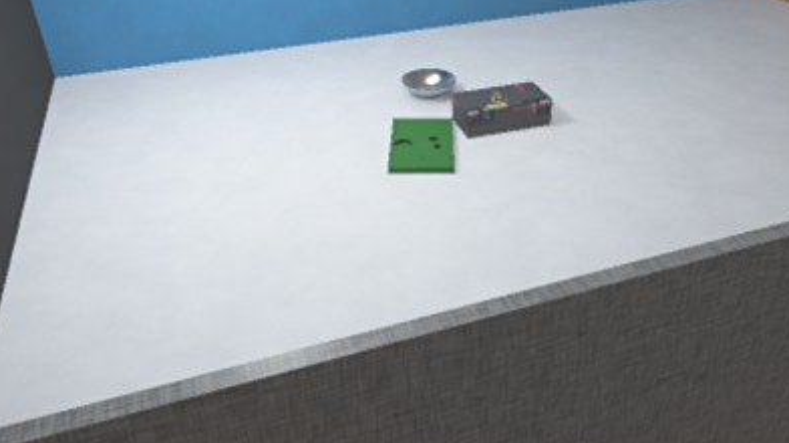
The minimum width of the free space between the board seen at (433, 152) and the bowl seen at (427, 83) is 3.0 inches.
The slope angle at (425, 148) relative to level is 2°.
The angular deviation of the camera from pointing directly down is 55°.
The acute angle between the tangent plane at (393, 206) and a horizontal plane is 0°.
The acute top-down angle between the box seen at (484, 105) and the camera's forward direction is 76°.
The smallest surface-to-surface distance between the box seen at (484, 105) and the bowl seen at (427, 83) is 2.5 inches.
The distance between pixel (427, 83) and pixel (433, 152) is 10.7 inches.
